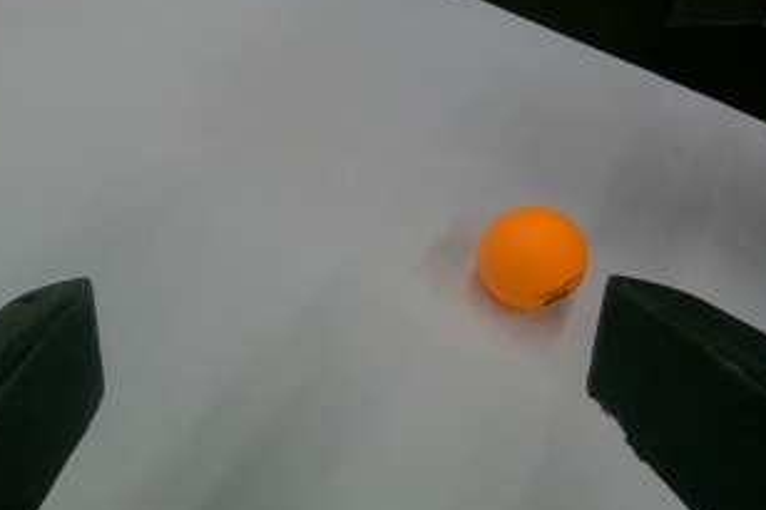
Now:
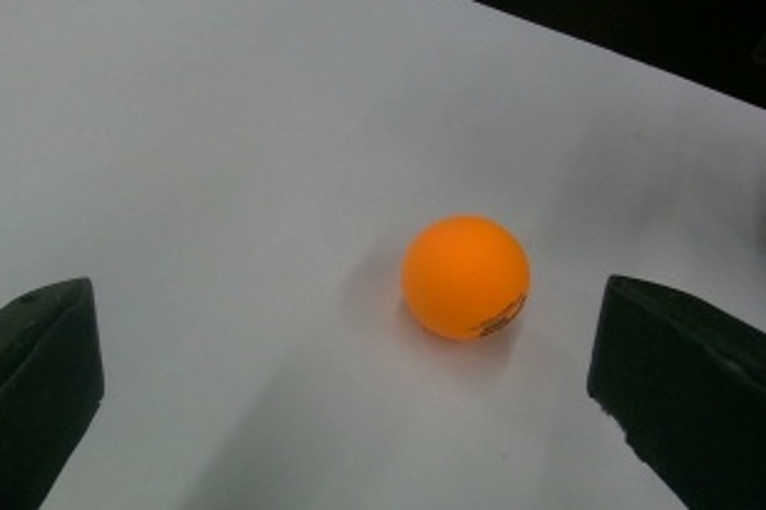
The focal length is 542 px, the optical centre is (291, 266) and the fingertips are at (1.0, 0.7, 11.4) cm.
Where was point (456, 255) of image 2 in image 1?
[525, 237]
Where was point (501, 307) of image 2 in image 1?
[562, 281]
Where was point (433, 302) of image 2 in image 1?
[504, 276]
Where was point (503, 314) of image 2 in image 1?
[564, 287]
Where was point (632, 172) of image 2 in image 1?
[672, 184]
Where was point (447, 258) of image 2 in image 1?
[521, 238]
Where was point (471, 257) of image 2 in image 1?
[538, 240]
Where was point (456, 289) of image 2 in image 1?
[527, 263]
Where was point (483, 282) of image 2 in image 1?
[548, 261]
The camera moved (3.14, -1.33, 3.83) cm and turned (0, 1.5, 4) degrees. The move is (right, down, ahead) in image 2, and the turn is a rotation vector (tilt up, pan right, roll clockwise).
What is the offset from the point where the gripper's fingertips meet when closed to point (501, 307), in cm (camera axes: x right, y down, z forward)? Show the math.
Match in image 1: (562, 281)
Lens distortion: small
Without the rotation = (562, 281) rotated by (0, -1.5, -4) degrees = (545, 263)
Shift in x = 545 − 501 = 44 px
Pixels from centre = 545 − 291 = 254 px
Depth = (focal length × move right − pixels from centre × move ahead) / shift = (542 × 3.14 − 254 × 3.83) / 44 = (1701.88 − 972.82) / 44 = 729.06 / 44 = 16.6 cm
Right of the camera = (x − centre x) × depth / focal length = (501 − 291) × 16.6 / 542 = 6.4 cm
Down from the camera = (y − centre y) × depth / focal length = (307 − 266) × 16.6 / 542 = 1.3 cm
Offset = (right, down, depth) − fingertips = (6.4, 1.3, 16.6) − (1.0, 0.7, 11.4) = (5.4, 0.6, 5.2) cm
Between the fingers? no
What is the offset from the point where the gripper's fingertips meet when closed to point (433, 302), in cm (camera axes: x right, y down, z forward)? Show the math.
Match in image 1: (504, 276)
Lens distortion: small
Without the rotation = (504, 276) rotated by (0, -1.5, -4) degrees = (488, 262)
Shift in x = 488 − 433 = 55 px
Pixels from centre = 488 − 291 = 197 px
Depth = (focal length × move right − pixels from centre × move ahead) / shift = (542 × 3.14 − 197 × 3.83) / 55 = (1701.88 − 754.51) / 55 = 947.37 / 55 = 17.2 cm
Right of the camera = (x − centre x) × depth / focal length = (433 − 291) × 17.2 / 542 = 4.5 cm
Down from the camera = (y − centre y) × depth / focal length = (302 − 266) × 17.2 / 542 = 1.1 cm
Offset = (right, down, depth) − fingertips = (4.5, 1.1, 17.2) − (1.0, 0.7, 11.4) = (3.5, 0.4, 5.8) cm
Between the fingers? no
